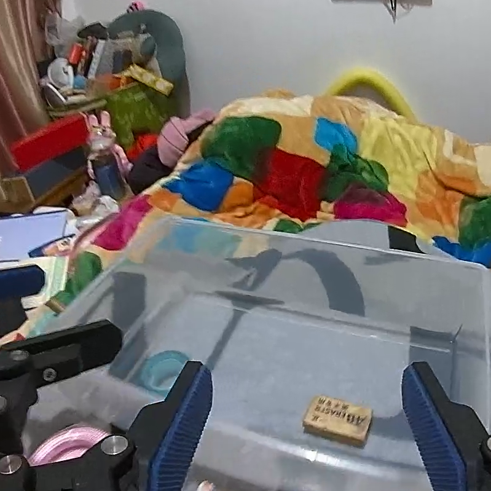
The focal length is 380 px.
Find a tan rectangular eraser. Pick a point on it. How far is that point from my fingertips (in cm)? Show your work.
Where the fingertips would meet: pixel (306, 382), depth ≈ 12.9 cm
Tan rectangular eraser: pixel (337, 419), depth ≈ 22.1 cm
Forward = object depth - fingertip depth = 22.1 - 12.9 = 9.2 cm
Right of the fingertips ≈ 2.0 cm
Down from the fingertips ≈ 5.0 cm
Total distance = √(forward² + right² + down²) = √(9.2² + 2.0² + 5.0²) = 10.7 cm
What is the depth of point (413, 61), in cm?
135.9
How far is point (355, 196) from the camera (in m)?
0.716
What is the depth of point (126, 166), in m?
1.101
